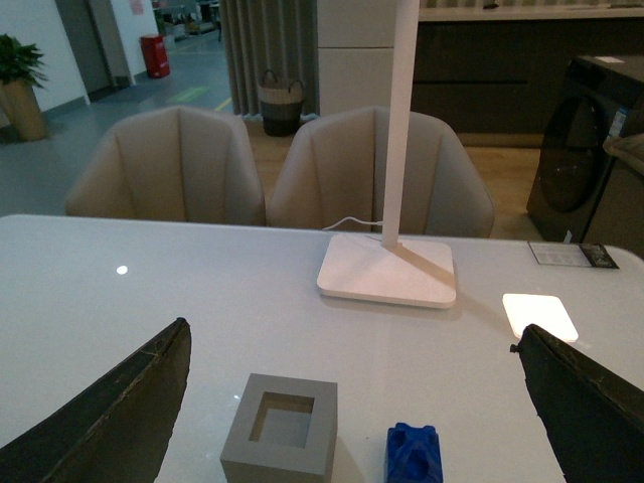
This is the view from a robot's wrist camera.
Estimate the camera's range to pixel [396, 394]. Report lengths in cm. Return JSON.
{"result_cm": 47}
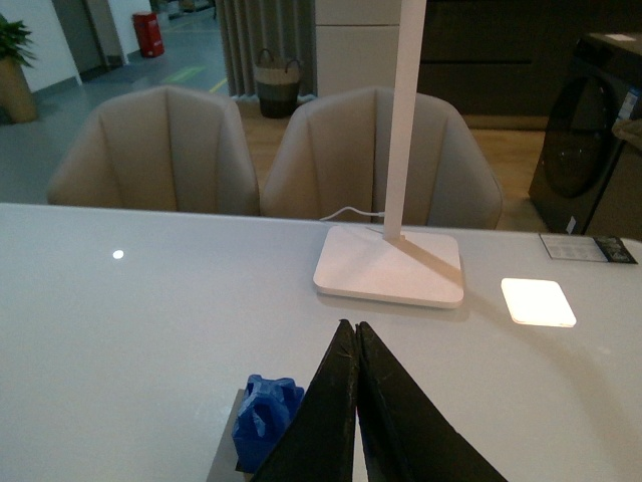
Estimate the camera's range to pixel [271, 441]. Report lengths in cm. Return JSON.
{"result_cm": 27}
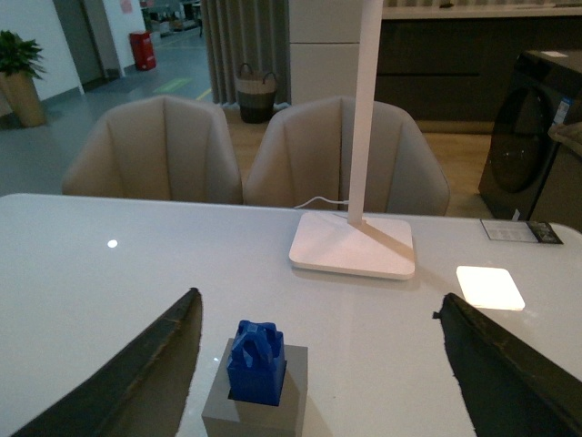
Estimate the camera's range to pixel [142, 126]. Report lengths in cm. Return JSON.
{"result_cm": 97}
